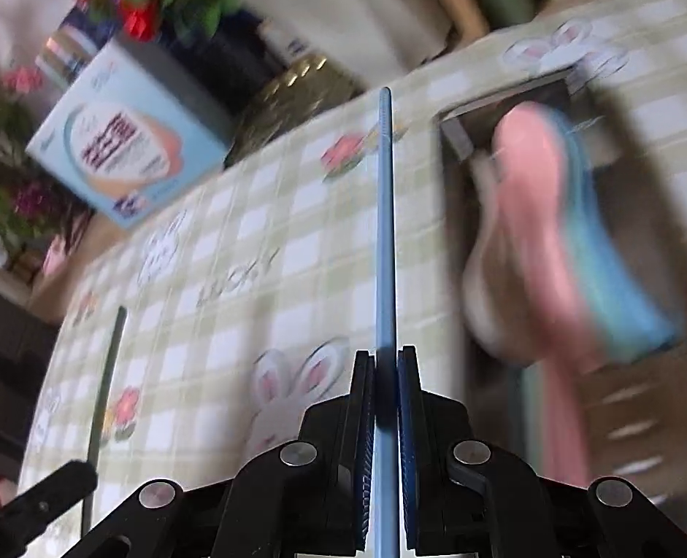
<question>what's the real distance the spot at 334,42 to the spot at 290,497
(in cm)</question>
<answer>~41.7 centimetres</answer>
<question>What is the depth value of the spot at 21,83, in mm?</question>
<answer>~650 millimetres</answer>
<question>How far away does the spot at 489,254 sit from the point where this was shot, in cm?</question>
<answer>~19.8 centimetres</answer>
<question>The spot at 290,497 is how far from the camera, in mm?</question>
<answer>~72 millimetres</answer>
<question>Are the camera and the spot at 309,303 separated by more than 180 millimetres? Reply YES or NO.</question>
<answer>YES</answer>
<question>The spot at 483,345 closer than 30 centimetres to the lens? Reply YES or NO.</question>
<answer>YES</answer>
